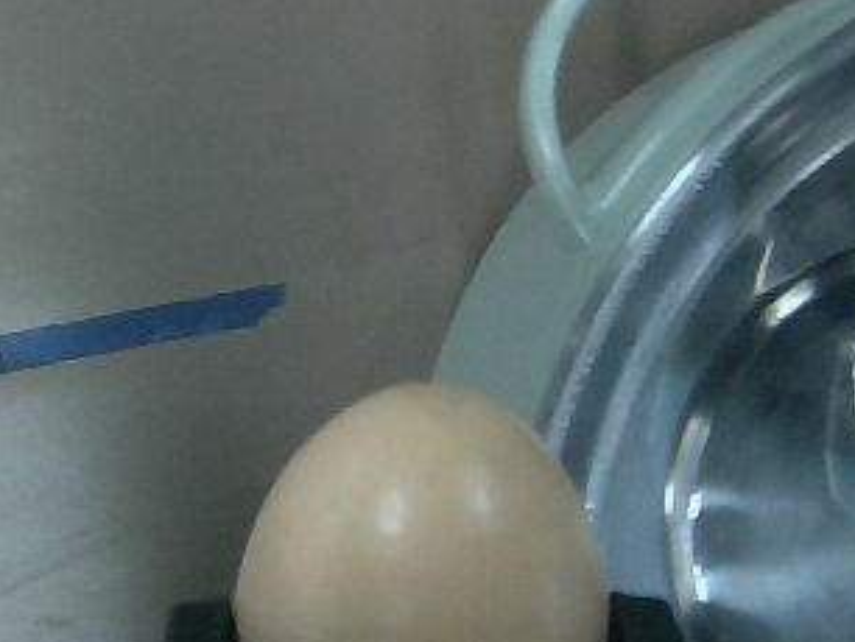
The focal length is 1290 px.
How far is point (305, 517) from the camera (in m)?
0.148
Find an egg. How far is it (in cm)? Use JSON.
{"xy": [423, 576], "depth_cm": 13.9}
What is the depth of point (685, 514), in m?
0.307
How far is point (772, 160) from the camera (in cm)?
22.2
